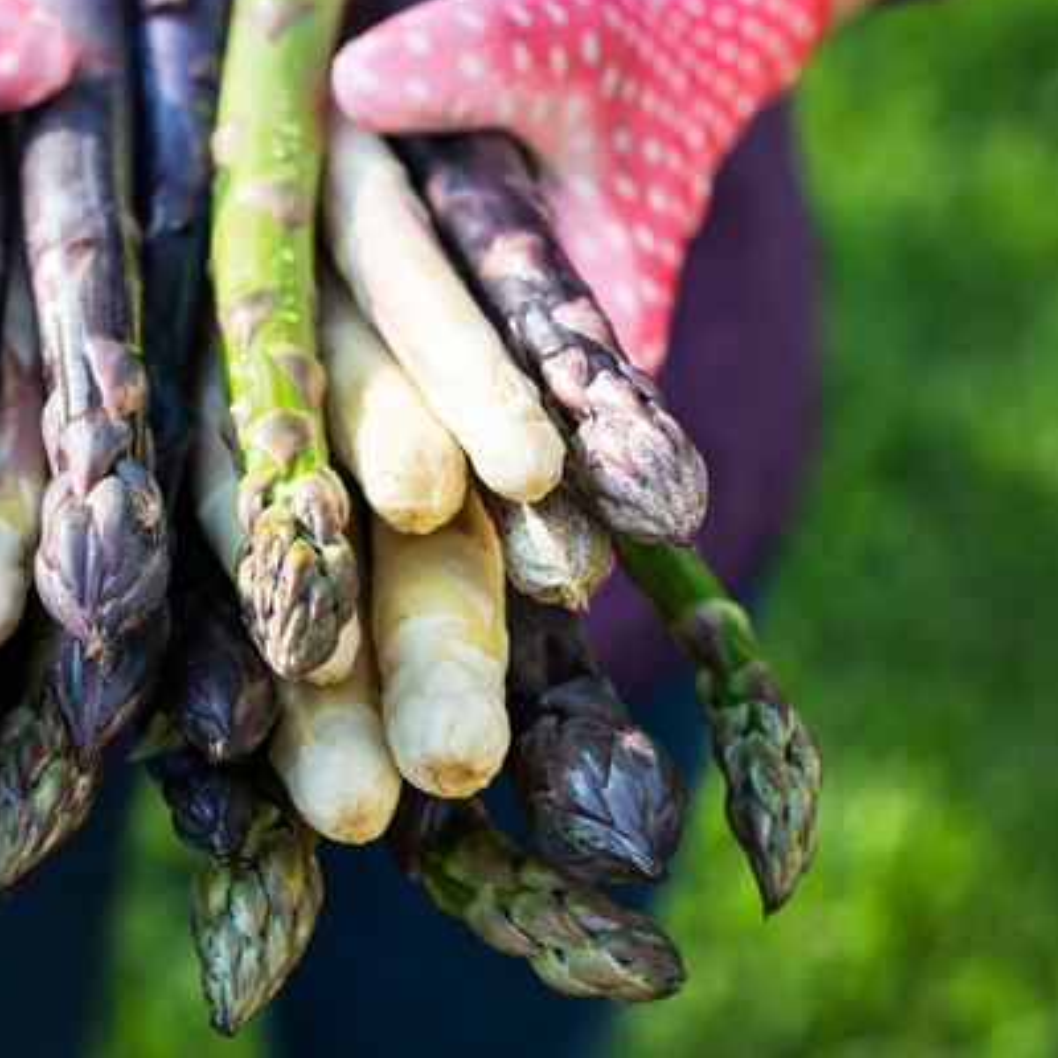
Query: Can you estimate how wide the asparagus tip located at (104, 554) actually is in cm? Leave out the unit.
Result: 2.0
Query: how wide the white asparagus spear located at (432, 316) is in cm? Leave out the unit.
Result: 1.5
